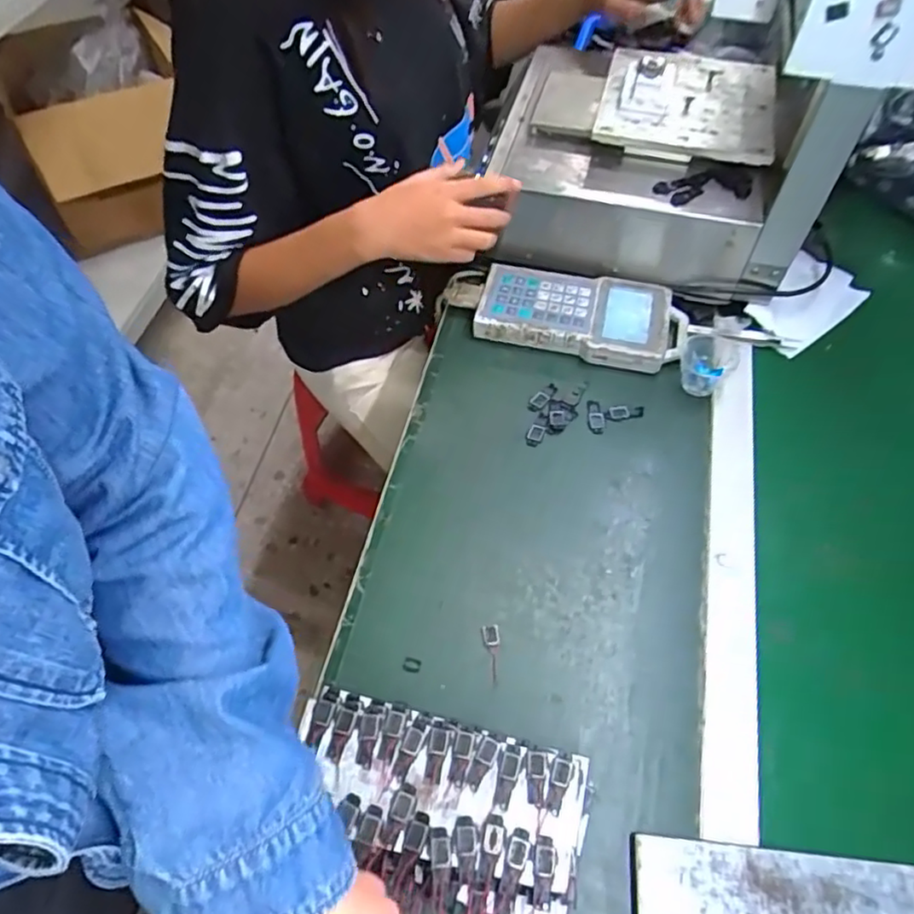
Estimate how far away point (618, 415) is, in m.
0.661
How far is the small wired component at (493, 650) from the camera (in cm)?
53.6
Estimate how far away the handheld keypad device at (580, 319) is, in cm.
72.0
